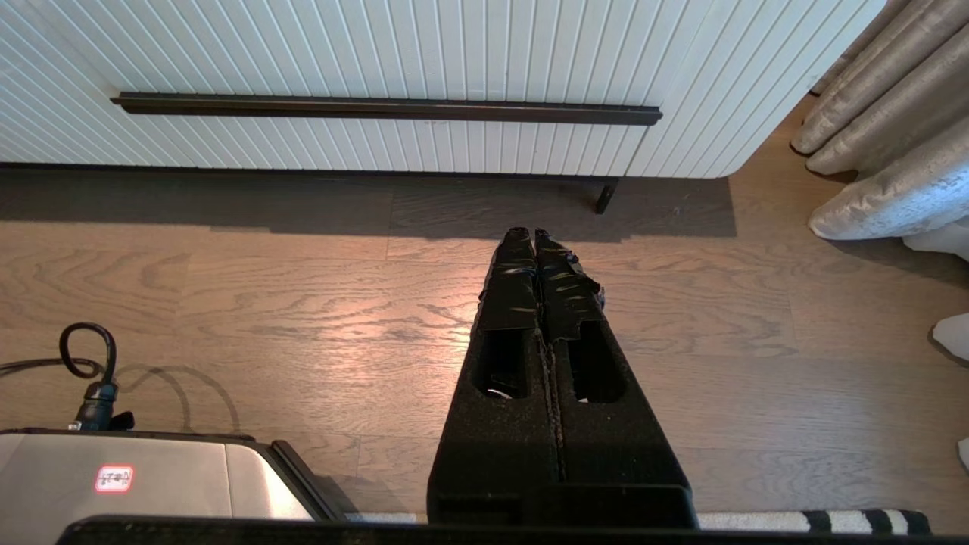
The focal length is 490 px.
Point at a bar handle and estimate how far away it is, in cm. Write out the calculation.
Location: (386, 108)
Edge pixels: (112, 102), (661, 116)
Size in the image = sqrt((661 - 112)^2 + (116 - 102)^2) = 549 px
Real size: about 60.0 cm
Distance = focal length * real size / size in the image = 490 * 60.0 / 549 = 53.6 cm
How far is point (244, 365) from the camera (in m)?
0.69
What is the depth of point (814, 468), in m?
0.64
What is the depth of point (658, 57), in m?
0.47
